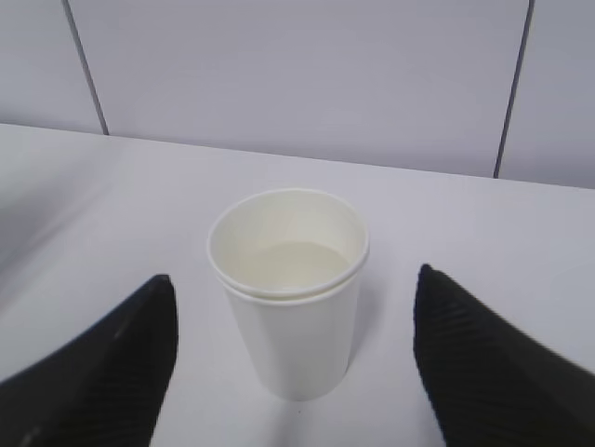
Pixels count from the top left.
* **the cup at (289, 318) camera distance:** 7.5 in.
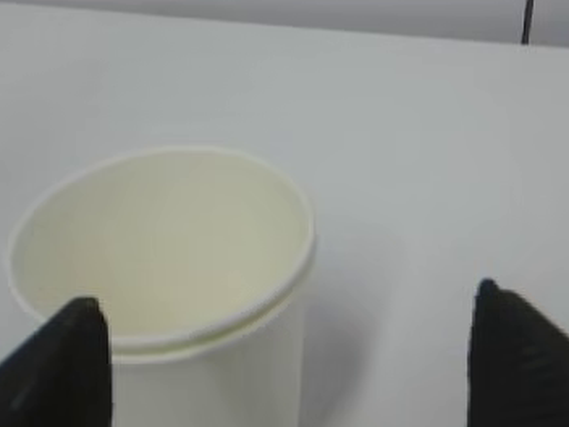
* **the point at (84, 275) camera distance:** 8.5 in.
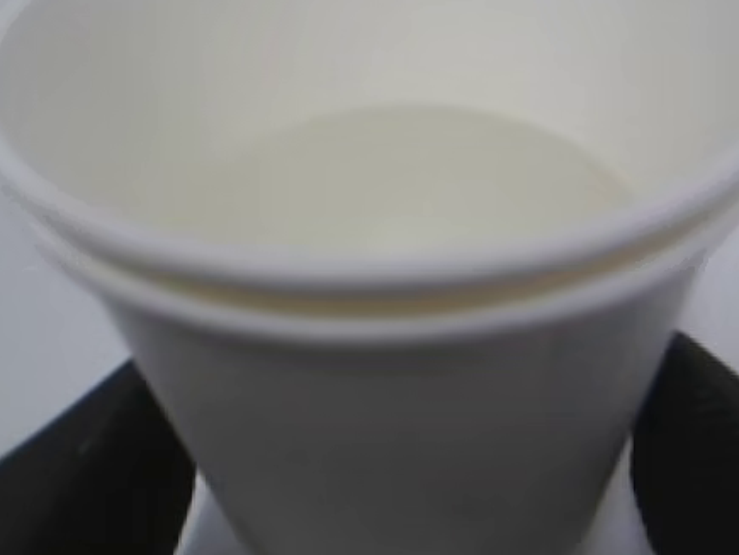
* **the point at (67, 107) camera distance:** 3.5 in.
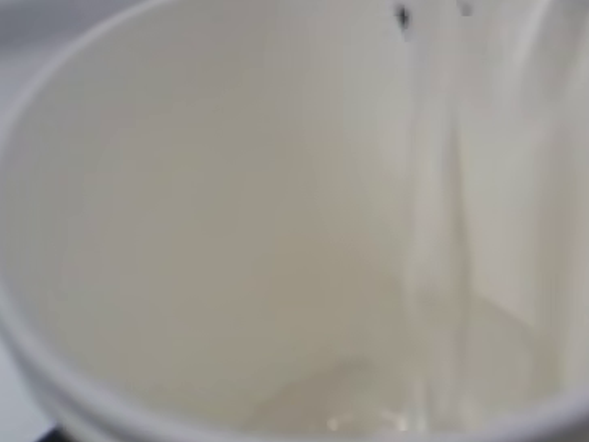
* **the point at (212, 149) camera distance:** 4.6 in.
